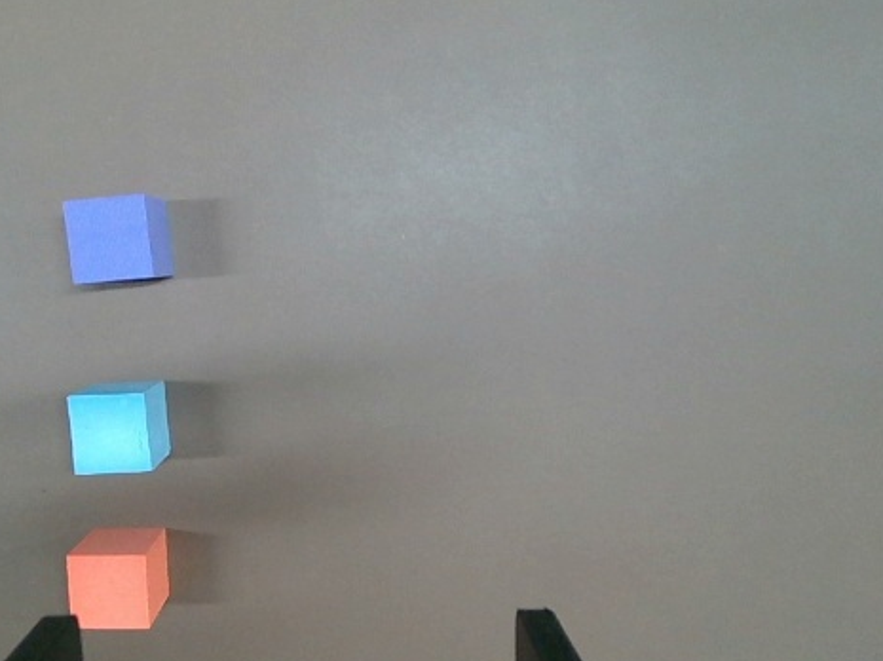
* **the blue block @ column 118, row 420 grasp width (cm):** 7.2
